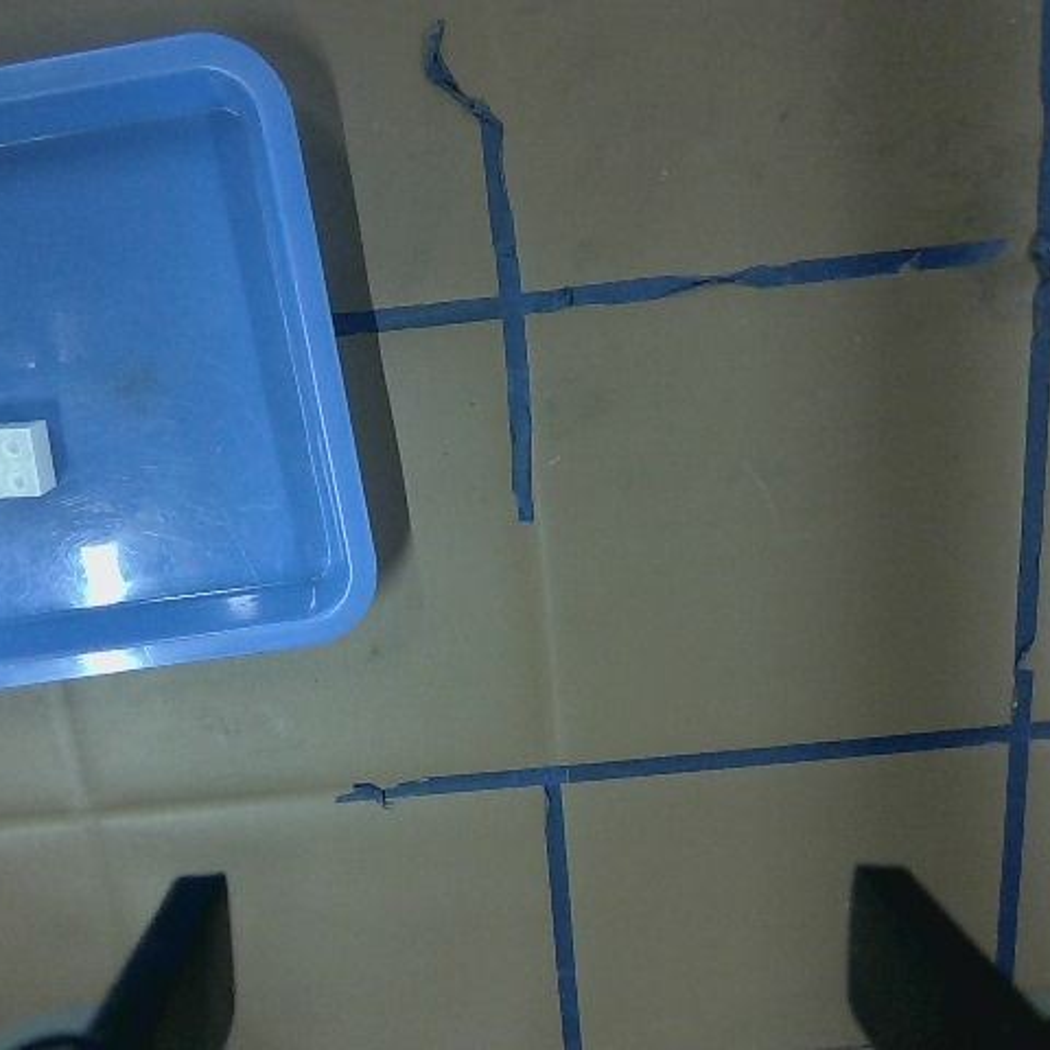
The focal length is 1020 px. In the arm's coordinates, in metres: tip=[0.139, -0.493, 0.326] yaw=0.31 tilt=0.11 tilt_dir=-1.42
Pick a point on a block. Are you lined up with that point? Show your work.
Block: at (5, 453)
Where the gripper would land: (497, 496)
Gap right in the image: about -0.223 m
Gap up in the image: about 0.027 m
Image right, in the arm's axes = (cos(yaw), sin(yaw)) = (cos(0.31), sin(0.31)) = (0.952, 0.305)
Image up, in the arm's axes = (-sin(yaw), cos(yaw)) = (-0.305, 0.952)
Move = gap right * image right + gap up * image up = -0.223 * (0.952, 0.305) + 0.027 * (-0.305, 0.952) = (-0.221, -0.042) m
Goal = tip + move = (0.139, -0.493) + (-0.221, -0.042) = (-0.082, -0.535) m
Length of the move = sqrt((-0.221)^2 + (-0.042)^2) = 0.225 m
Lined up (within 0.02 m)? 0.225 >= 0.02, so no
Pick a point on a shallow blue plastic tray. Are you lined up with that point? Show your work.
Shallow blue plastic tray: at (68, 241)
Where the gripper would land: (497, 496)
Gap right in the image: about -0.190 m
Gap up in the image: about 0.121 m
Image right, in the arm's axes = (cos(yaw), sin(yaw)) = (cos(0.31), sin(0.31)) = (0.952, 0.305)
Image up, in the arm's axes = (-sin(yaw), cos(yaw)) = (-0.305, 0.952)
Move = gap right * image right + gap up * image up = -0.190 * (0.952, 0.305) + 0.121 * (-0.305, 0.952) = (-0.218, 0.057) m
Goal = tip + move = (0.139, -0.493) + (-0.218, 0.057) = (-0.079, -0.436) m
Length of the move = sqrt((-0.218)^2 + 0.057^2) = 0.225 m
Lined up (within 0.02 m)? 0.225 >= 0.02, so no
